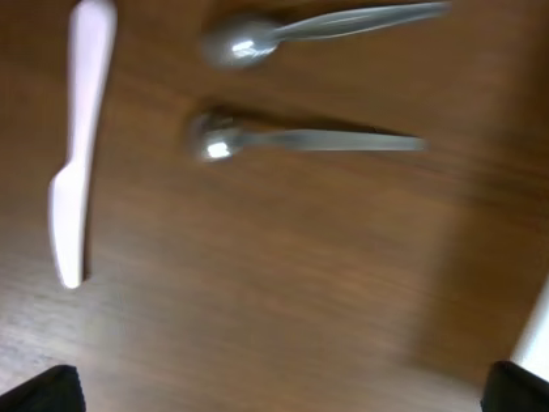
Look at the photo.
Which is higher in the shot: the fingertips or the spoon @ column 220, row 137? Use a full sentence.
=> In the shot, the spoon @ column 220, row 137 appears higher than the fingertips.
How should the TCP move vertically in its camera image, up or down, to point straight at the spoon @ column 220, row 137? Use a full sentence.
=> As shown by the wrist cam, the gripper reaches the spoon @ column 220, row 137 in aim by moving up.
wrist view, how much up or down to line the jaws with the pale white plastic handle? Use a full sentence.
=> For the arm to point straight at the pale white plastic handle, its up/down shift in the gripper's own frame is 0.6 inches up.
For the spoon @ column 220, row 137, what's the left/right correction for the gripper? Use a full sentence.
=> The left/right displacement of the spoon @ column 220, row 137 relative to the tool tip is 1.5 inches left.
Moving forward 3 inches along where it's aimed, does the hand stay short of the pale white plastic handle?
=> yes
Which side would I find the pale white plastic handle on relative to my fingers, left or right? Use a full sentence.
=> To bring the tool in line with the pale white plastic handle, nudge it left.
